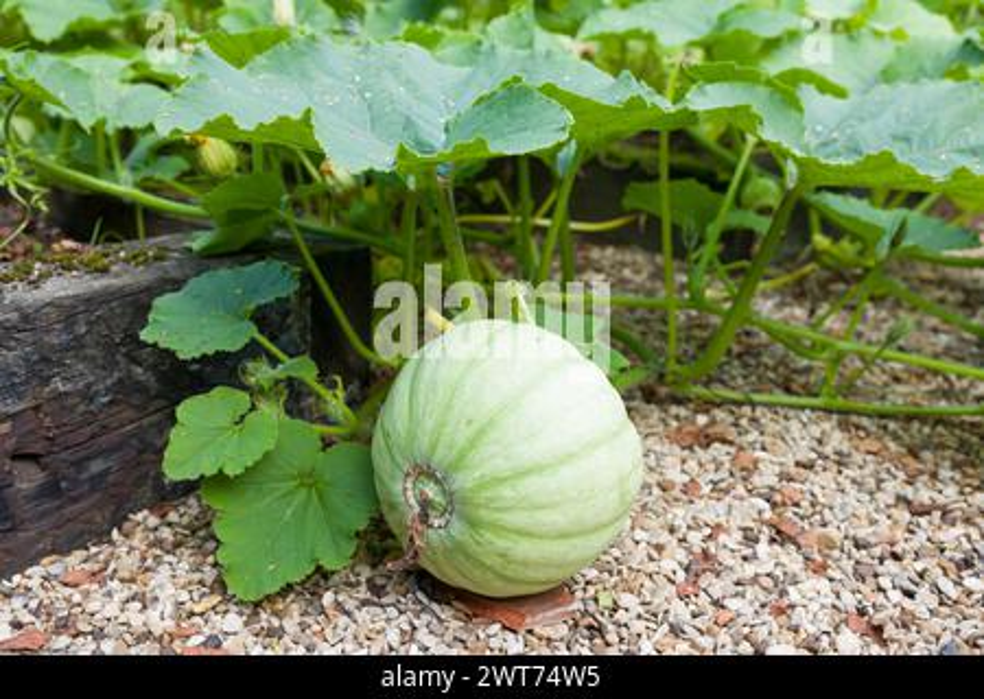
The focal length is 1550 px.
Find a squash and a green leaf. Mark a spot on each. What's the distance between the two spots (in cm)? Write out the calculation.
Squash: pixel (504, 459), depth ≈ 115.2 cm
Green leaf: pixel (368, 105), depth ≈ 124.9 cm
Gap in the image plane ≈ 29.9 cm
Depth gap = 124.9 - 115.2 = 9.7 cm
Distance = √(gap in the image plane² + depth gap²) = √(29.9² + 9.7²) = 31.4 cm
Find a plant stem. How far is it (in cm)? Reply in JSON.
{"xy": [668, 228], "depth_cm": 159.3}
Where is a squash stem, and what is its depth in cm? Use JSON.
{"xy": [744, 293], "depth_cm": 150.7}
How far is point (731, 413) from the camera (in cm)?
156.7
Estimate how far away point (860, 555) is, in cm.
133.3
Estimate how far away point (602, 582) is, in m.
1.277
